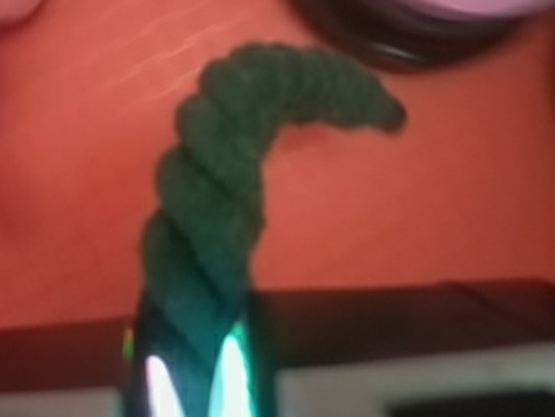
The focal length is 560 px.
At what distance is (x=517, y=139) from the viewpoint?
0.564ft

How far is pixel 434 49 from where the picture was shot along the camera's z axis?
0.15m

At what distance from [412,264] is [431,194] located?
21 mm

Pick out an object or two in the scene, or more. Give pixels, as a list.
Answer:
- rope [230, 167]

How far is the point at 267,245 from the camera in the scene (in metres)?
0.16

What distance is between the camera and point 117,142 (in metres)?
0.14

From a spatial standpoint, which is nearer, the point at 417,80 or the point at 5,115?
the point at 5,115

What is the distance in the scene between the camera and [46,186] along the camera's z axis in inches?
5.59

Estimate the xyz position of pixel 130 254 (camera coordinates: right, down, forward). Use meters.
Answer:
(-0.040, 0.013, 0.150)

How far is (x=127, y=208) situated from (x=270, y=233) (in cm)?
4.1

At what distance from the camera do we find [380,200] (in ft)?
0.54

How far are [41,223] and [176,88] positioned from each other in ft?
0.17

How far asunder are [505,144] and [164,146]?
100 mm

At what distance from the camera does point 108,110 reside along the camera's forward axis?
143mm

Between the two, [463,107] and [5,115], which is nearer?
[5,115]

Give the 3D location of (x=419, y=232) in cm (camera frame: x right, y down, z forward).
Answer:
(4.1, 0.7, 16.9)

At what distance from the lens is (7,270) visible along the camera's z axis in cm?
14.3
